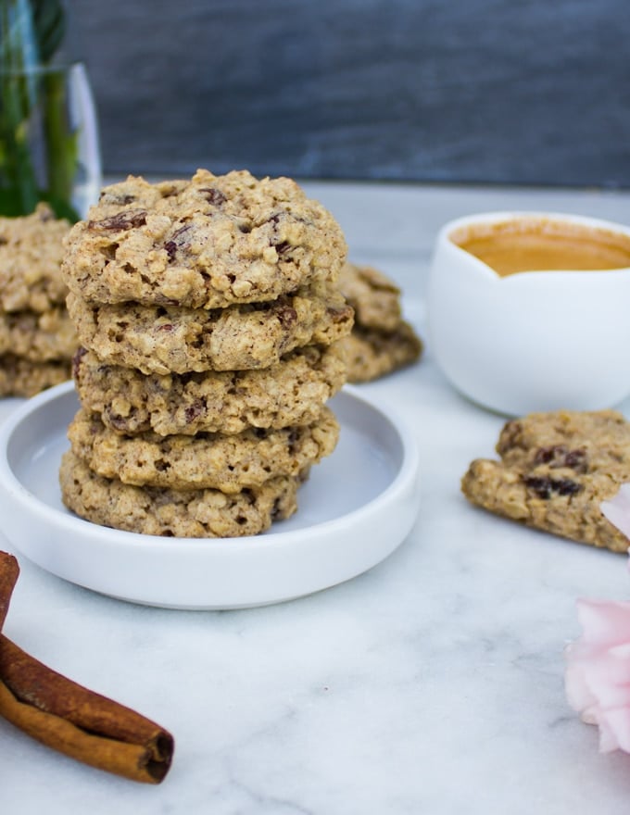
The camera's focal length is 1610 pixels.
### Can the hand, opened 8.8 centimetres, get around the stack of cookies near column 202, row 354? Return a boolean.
True

